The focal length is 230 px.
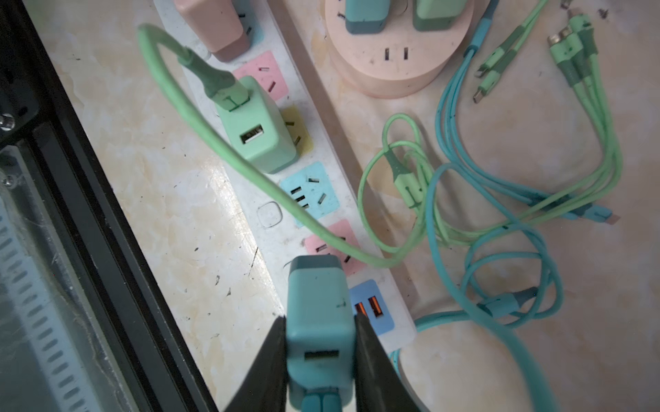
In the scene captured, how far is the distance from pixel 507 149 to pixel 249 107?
19.0cm

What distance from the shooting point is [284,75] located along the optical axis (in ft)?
0.541

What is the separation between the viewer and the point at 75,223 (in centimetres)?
21.3

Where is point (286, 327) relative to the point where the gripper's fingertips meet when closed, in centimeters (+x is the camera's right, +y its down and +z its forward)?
(-1.1, -0.5, -1.0)

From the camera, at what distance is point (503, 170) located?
0.584 ft

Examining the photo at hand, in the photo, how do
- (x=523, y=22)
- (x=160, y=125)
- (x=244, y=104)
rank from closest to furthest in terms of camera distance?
1. (x=244, y=104)
2. (x=523, y=22)
3. (x=160, y=125)

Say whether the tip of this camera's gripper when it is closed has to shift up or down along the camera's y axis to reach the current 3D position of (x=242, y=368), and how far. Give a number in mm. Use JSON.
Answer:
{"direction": "down", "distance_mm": 88}

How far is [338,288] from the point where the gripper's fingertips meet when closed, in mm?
17

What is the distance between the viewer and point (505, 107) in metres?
0.179

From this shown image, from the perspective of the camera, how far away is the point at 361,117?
189 mm

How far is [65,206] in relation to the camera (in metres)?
0.217

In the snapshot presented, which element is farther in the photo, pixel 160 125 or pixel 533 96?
pixel 160 125

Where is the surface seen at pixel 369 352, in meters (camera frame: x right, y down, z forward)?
(0.015, 0.046, 0.072)

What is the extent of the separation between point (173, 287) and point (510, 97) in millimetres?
314

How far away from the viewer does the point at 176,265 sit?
0.204m

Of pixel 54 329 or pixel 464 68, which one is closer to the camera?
pixel 464 68

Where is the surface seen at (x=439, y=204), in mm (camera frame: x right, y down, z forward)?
(94, 6, 182)

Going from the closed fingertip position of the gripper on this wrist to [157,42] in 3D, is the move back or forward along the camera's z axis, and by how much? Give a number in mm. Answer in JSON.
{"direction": "back", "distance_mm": 29}

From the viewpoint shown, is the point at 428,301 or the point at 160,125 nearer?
the point at 428,301

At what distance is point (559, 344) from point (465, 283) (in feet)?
0.279

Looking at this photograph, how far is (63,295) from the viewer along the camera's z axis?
0.686 ft

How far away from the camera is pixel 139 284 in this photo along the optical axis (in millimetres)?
205

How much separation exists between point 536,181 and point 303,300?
0.198 meters

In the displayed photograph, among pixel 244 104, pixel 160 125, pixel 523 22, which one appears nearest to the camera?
pixel 244 104

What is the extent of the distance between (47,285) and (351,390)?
29.0 centimetres

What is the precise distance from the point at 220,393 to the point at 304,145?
0.209 metres

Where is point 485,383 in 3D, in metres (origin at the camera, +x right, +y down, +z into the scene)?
(0.127, 0.135, 0.177)
